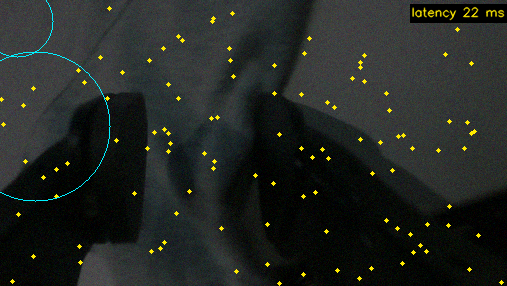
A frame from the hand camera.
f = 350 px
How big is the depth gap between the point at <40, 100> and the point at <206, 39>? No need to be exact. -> 3 inches.
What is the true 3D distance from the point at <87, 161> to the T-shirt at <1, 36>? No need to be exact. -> 8 inches.
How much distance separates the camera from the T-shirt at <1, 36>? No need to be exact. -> 9 inches.
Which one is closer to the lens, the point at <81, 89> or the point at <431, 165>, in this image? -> The point at <431, 165>.
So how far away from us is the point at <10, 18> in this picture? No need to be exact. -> 8 inches.
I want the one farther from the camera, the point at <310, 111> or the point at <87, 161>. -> The point at <310, 111>.
